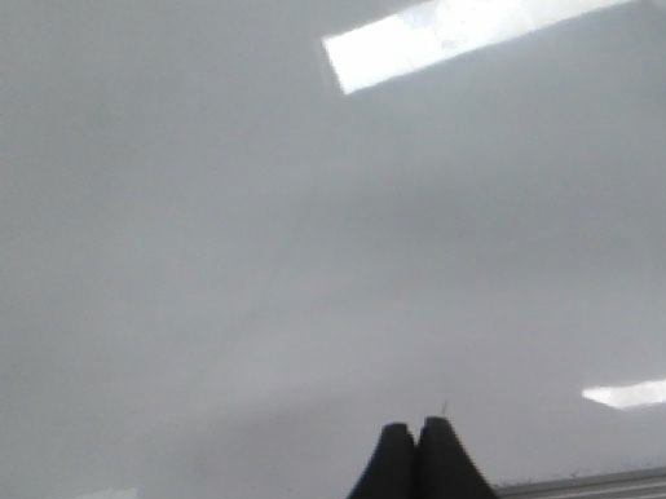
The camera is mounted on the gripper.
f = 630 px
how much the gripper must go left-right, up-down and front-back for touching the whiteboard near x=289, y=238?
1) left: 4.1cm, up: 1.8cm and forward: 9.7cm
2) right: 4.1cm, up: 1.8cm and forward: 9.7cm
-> 1) left: 4.1cm, up: 1.8cm and forward: 9.7cm
